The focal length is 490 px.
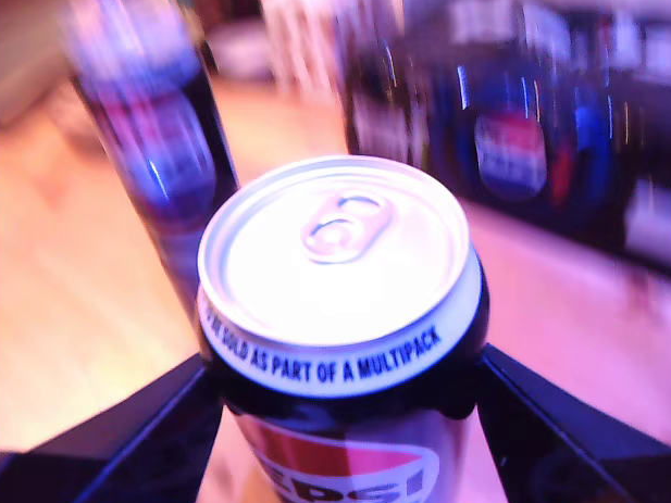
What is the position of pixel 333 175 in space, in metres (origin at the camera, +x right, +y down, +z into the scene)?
(0.000, -0.017, 0.111)

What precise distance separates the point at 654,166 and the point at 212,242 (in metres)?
0.354

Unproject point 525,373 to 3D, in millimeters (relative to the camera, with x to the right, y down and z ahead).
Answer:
(42, 27, 109)

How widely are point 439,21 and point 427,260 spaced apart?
0.517 metres

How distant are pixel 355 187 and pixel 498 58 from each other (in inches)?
16.03

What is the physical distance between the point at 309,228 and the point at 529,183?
1.176 feet

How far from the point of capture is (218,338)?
0.090 meters

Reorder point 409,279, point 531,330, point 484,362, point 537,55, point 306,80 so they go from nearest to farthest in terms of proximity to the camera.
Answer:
point 409,279, point 484,362, point 531,330, point 537,55, point 306,80

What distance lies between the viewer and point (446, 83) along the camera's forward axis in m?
0.429

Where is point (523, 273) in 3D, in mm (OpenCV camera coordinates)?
(162, 19, 423)

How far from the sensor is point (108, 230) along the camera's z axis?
0.520 meters

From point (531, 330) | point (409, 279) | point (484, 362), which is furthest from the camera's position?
point (531, 330)

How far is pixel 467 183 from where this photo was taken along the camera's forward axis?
452 mm

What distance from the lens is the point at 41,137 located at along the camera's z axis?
687 millimetres

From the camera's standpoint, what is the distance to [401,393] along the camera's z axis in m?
0.082

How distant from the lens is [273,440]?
0.091 m

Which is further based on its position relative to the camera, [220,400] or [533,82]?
[533,82]

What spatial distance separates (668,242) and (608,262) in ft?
0.160

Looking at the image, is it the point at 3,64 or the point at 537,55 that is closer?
the point at 537,55

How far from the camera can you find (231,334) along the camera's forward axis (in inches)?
3.45

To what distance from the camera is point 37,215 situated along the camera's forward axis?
0.552 meters

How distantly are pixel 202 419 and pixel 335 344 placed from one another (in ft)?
0.157

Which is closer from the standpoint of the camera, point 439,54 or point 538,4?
point 439,54
